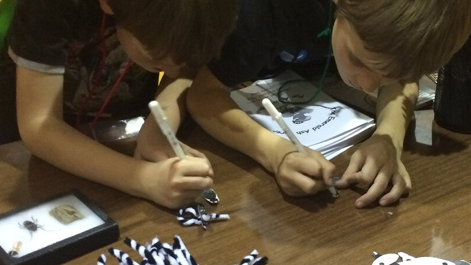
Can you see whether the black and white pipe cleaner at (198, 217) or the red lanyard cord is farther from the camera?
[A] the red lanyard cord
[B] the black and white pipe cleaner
[A] the red lanyard cord
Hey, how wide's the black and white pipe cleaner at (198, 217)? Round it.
2 cm
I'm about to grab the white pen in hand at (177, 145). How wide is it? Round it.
1 cm
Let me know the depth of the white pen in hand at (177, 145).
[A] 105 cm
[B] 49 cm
[A] 105 cm
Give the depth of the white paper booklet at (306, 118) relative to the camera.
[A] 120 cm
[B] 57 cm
[A] 120 cm
